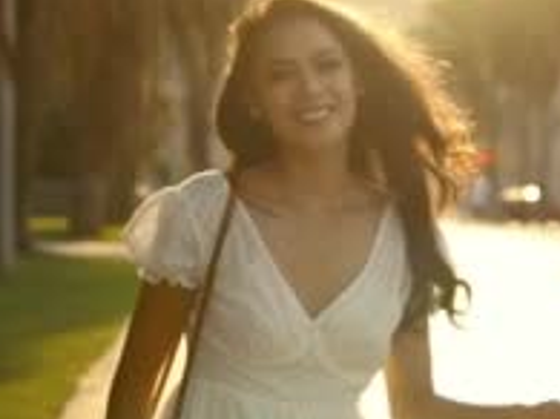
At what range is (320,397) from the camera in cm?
484

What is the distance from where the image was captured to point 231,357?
4.83 m

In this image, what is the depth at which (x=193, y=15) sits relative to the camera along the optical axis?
155 ft

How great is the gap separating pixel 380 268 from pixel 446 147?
1.46 ft

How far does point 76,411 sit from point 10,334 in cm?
723

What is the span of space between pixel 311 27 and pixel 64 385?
13093mm

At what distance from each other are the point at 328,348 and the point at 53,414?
36.8 feet

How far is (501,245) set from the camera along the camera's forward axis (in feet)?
189

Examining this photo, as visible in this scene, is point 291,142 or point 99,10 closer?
point 291,142

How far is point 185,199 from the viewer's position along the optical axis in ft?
16.1

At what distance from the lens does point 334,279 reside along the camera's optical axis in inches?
193

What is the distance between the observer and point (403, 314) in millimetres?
5052

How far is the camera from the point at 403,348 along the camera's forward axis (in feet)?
16.8

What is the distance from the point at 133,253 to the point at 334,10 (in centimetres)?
58

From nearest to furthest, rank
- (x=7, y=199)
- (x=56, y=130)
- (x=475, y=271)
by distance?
1. (x=7, y=199)
2. (x=475, y=271)
3. (x=56, y=130)

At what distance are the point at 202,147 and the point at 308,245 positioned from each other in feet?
182

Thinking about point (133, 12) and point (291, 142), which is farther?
point (133, 12)

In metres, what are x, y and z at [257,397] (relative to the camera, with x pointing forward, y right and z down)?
(4.81, -0.04, 0.32)

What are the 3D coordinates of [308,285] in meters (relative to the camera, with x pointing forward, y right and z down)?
(4.89, 0.05, 0.13)

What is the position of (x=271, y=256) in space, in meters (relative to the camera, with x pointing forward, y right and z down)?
(4.87, -0.01, 0.08)

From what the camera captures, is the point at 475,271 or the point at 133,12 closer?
the point at 133,12

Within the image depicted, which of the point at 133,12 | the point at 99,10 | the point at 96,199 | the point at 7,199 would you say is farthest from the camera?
the point at 96,199

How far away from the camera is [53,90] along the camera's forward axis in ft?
118
